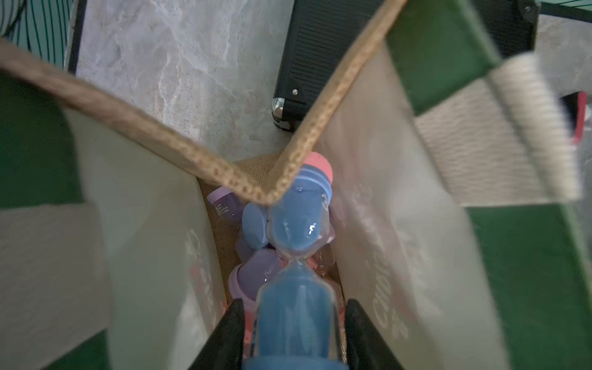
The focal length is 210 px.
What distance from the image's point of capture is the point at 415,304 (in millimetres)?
133

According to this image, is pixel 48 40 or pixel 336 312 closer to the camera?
pixel 336 312

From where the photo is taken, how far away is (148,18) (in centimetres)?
29.2

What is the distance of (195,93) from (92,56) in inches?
5.87

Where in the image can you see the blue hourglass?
(298, 224)

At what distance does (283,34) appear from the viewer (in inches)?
11.82

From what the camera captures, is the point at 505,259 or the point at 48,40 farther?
the point at 48,40

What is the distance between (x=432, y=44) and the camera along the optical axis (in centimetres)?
7.1

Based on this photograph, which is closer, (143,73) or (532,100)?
(532,100)

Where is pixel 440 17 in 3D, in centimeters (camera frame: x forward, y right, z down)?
(6.6, 4.7, -5.1)

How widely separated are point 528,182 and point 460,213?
2.9 cm

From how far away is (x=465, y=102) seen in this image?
0.069 meters

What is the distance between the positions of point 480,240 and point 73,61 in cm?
46.8

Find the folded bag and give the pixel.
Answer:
(192, 154)

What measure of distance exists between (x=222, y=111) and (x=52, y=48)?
276 mm

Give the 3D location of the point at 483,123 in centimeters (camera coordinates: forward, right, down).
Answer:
(6.8, 6.3, -2.0)

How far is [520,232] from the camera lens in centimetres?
7.0

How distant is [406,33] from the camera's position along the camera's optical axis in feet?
0.243

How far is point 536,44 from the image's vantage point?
25.2cm
